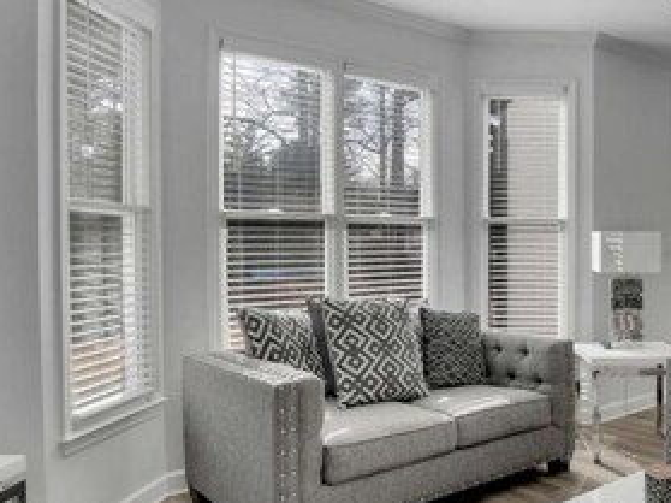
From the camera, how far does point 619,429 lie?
4309 mm

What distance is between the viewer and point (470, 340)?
371 centimetres

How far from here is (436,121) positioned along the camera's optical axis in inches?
177

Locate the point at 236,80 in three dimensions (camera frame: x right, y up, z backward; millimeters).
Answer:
(-480, 900, -3902)

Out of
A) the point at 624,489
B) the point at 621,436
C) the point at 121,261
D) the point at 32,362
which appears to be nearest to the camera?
the point at 624,489

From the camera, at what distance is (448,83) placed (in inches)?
179

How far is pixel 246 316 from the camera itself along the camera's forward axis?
350cm

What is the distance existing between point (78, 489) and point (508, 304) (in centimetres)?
276

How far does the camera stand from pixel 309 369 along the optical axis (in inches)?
135

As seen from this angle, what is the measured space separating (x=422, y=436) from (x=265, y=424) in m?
0.69

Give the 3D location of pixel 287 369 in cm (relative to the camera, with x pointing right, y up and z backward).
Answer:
(-18, -49, -301)

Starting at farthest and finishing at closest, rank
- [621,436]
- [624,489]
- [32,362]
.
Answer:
1. [621,436]
2. [32,362]
3. [624,489]

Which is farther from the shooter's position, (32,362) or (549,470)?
(549,470)

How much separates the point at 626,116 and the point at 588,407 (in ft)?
6.74

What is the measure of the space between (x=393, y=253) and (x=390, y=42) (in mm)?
1305

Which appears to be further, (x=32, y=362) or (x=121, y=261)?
(x=121, y=261)

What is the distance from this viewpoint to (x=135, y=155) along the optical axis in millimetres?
3558

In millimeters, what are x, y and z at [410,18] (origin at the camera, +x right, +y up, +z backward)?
(486, 1447, -4350)

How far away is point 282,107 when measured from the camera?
13.2 feet

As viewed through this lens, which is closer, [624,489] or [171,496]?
[624,489]

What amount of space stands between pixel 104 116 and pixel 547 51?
9.07 ft

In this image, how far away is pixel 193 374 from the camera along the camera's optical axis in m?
3.47

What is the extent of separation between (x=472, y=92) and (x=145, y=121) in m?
2.11
